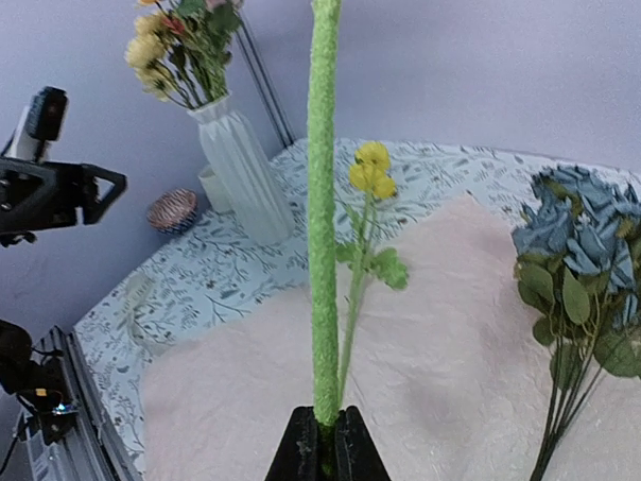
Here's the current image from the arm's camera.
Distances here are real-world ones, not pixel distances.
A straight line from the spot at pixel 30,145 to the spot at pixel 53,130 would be 3.0 centimeters long.
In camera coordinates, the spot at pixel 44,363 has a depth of 50.2 centimeters.
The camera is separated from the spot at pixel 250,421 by 33.0 centimeters.
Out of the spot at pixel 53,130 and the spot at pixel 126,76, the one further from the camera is the spot at pixel 126,76.
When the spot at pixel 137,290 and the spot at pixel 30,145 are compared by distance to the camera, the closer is the spot at pixel 30,145.
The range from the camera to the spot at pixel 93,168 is 31.8 centimeters.
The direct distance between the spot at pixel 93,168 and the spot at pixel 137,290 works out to 34.9 centimeters.
